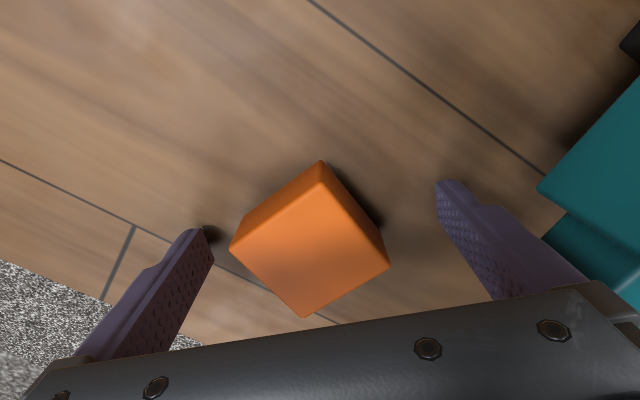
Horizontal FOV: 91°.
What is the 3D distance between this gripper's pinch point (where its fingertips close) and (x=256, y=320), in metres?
0.079

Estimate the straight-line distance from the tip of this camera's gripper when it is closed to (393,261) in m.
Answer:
0.049

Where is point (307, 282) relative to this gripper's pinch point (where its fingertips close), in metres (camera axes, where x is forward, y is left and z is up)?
(-0.015, 0.005, -0.025)

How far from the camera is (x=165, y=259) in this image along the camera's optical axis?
0.131 m

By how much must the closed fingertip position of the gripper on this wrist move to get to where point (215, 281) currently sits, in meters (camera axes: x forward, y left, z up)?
(0.023, 0.057, -0.034)

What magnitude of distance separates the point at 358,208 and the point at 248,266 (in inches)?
2.17

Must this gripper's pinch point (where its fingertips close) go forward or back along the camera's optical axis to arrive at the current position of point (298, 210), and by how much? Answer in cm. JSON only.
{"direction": "back", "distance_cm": 3.0}

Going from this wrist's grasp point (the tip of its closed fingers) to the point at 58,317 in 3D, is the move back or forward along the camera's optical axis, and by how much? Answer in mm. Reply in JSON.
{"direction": "forward", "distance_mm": 1174}

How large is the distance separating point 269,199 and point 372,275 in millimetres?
57

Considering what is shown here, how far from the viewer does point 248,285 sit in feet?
0.579

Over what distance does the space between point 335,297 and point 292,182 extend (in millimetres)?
55

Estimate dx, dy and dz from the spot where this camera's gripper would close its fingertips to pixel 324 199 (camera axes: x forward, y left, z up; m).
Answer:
(-0.032, -0.003, 0.011)

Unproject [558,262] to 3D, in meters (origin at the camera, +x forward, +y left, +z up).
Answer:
(0.083, -0.062, -0.016)

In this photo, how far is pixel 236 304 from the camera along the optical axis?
182mm

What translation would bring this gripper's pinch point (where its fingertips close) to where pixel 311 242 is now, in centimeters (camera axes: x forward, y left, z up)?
(-2.3, 0.3, -0.6)

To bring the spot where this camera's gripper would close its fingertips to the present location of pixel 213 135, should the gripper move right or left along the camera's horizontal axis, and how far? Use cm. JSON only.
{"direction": "left", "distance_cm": 4.6}

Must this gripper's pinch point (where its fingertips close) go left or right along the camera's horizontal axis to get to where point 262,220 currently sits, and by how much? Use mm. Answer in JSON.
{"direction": "left", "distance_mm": 23}

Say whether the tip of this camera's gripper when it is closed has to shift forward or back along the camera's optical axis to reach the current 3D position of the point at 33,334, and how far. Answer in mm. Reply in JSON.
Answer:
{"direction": "forward", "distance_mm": 1216}

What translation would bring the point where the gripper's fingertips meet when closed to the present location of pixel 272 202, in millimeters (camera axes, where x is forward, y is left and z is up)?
(-13, 20, 10)

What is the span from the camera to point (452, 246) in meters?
0.165
